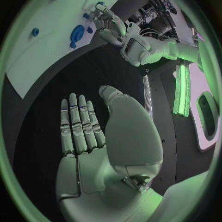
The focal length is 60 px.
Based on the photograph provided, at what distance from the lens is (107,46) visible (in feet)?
3.48

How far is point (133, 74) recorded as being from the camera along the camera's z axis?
162.3 cm

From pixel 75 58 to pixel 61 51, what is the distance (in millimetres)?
168

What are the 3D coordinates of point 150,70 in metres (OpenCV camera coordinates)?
(1.786, -1.392, 2.139)

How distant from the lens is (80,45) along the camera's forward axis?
22.9 centimetres

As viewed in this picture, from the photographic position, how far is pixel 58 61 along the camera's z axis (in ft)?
0.59

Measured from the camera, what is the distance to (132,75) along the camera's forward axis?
1.56m

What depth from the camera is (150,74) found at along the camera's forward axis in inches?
82.87

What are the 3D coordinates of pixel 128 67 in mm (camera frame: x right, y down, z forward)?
(531, -945, 1493)

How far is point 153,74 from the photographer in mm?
2018

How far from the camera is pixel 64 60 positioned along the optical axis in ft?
0.72

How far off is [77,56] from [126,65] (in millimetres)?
1452
